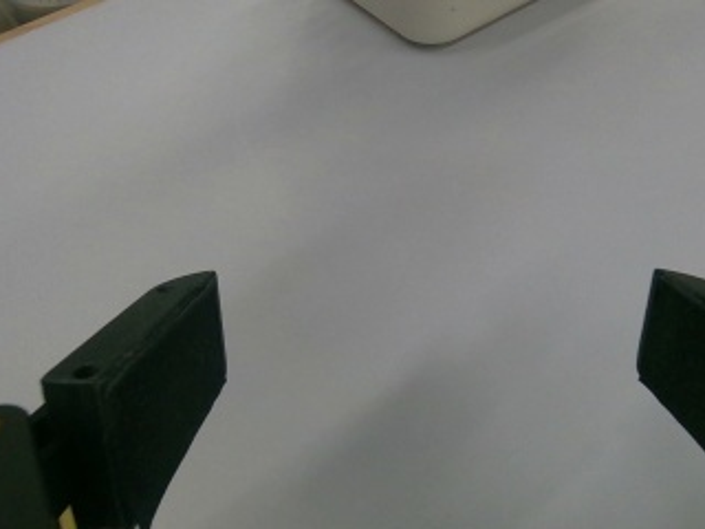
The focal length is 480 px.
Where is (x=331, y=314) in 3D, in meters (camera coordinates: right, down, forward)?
(-0.007, 0.017, 0.166)

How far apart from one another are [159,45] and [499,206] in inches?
9.00

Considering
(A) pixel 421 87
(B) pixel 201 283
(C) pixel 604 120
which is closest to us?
(B) pixel 201 283

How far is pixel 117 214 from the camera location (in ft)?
0.70

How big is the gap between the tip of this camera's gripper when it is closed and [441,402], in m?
0.05

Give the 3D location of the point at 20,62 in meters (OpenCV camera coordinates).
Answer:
(-0.203, -0.124, 0.303)

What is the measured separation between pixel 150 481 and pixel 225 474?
0.253 feet

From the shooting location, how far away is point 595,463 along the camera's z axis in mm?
126

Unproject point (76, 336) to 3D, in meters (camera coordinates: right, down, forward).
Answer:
(-0.101, 0.026, 0.180)

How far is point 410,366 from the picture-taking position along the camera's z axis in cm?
15.1

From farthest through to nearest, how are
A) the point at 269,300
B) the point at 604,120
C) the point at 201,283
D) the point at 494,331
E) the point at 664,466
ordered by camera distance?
1. the point at 604,120
2. the point at 269,300
3. the point at 494,331
4. the point at 664,466
5. the point at 201,283

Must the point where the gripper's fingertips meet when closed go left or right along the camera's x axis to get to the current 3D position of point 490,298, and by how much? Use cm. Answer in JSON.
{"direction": "right", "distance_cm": 3.0}

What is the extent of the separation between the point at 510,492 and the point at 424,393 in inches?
1.41

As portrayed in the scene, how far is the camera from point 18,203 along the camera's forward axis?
0.23m

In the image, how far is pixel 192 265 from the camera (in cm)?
18.9

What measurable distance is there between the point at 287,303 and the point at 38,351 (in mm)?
93

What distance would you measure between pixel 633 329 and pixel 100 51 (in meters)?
0.32

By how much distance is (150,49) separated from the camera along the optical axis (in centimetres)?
28.8

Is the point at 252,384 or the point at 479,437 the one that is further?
the point at 252,384

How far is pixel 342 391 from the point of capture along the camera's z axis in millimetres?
150

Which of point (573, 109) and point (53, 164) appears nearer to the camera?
point (573, 109)

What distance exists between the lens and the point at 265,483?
139mm

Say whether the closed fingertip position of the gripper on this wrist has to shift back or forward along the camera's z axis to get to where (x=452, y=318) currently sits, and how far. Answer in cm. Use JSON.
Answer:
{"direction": "forward", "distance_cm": 4.5}

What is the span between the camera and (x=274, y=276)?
180 mm

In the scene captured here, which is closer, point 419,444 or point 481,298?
point 419,444

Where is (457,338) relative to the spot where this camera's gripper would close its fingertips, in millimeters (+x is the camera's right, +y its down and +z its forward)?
(18, 16, 41)

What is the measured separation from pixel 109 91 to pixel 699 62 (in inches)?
11.70
